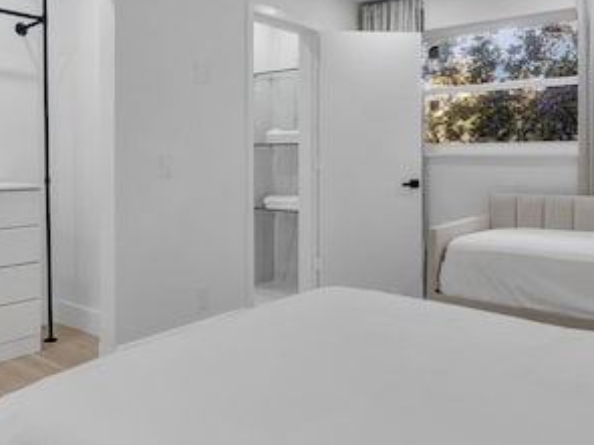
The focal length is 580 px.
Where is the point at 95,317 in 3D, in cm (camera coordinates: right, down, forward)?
(-129, 60, 358)

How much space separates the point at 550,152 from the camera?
432cm

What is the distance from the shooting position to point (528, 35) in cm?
446

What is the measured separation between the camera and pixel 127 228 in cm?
286

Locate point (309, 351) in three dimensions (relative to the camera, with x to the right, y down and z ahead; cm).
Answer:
(2, 32, 151)

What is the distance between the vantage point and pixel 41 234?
3.46m

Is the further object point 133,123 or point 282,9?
point 282,9

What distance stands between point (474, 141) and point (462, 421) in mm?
3759

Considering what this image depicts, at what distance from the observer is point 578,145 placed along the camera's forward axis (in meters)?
4.18

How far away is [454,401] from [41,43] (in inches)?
136

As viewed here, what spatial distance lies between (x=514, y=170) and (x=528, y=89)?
1.95 feet

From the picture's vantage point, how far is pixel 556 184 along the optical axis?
4.31 metres

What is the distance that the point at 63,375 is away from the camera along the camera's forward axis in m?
1.30

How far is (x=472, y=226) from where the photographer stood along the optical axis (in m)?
4.08

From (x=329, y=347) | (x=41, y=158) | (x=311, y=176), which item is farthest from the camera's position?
(x=311, y=176)

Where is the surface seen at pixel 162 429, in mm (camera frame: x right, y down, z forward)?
(-244, 363, 1030)

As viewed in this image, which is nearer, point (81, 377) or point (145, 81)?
point (81, 377)

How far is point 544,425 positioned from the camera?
116cm

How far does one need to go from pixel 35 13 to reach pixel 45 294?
1.88 metres

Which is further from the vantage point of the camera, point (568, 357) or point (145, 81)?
point (145, 81)

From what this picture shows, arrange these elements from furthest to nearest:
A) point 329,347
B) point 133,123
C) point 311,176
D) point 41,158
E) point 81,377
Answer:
point 311,176 > point 41,158 > point 133,123 > point 329,347 > point 81,377

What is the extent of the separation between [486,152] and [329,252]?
4.53 feet

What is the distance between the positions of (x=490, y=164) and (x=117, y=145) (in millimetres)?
2875
